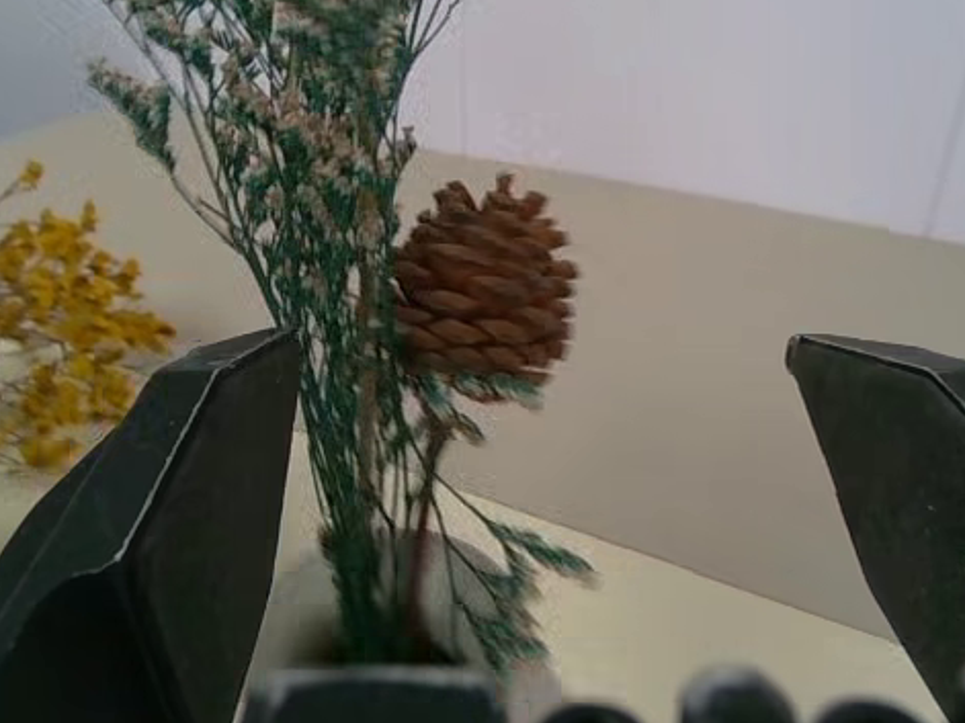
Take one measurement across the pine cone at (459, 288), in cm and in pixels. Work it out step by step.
True size ≈ 3.5 cm
Edges: (398, 288), (572, 288)
Size in pixels = 572 - 398 = 174 px
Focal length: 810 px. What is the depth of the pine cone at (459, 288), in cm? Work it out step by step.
Distance = focal length × true size / size in pixels = 810 × 3.5 / 174 = 16.3 cm
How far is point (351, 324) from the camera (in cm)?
15.2
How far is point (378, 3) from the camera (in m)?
0.135
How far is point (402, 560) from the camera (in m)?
0.187
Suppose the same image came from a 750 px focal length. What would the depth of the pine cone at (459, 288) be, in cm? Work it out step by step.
Distance = focal length × true size / size in pixels = 750 × 3.5 / 174 = 15.1 cm
